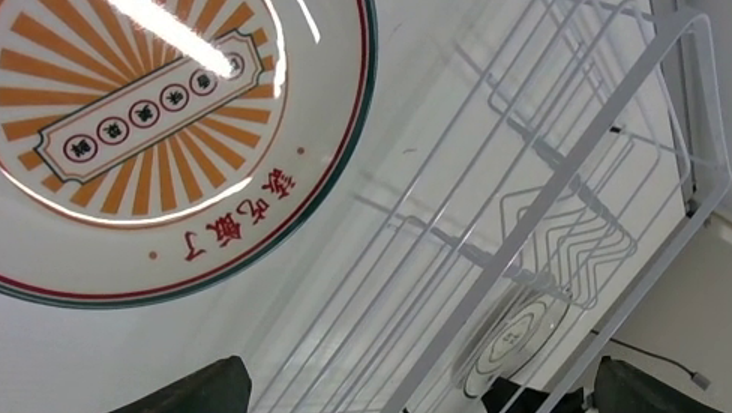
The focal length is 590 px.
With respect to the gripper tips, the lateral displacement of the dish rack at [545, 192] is 6.1 cm to the right.
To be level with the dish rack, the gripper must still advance 15.7 cm.
